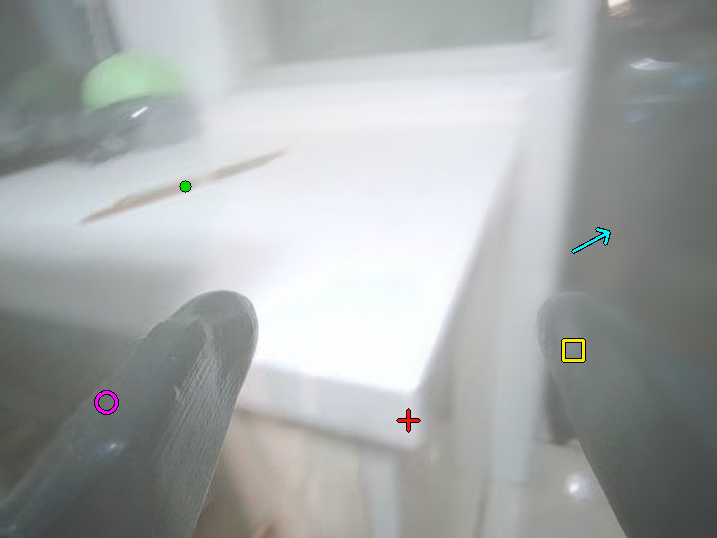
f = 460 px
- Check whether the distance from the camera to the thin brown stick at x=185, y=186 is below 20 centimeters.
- no
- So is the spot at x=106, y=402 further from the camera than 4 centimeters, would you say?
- yes
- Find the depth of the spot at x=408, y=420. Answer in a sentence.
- The depth is 21.0 centimeters.
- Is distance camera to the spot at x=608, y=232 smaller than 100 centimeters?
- yes
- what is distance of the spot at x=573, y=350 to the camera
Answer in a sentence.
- It's about 8.9 centimeters away.
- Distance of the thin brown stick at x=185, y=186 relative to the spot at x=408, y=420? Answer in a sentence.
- I'd say 39.5 centimeters.
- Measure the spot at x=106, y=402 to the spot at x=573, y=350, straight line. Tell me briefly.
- 8.1 centimeters or so.
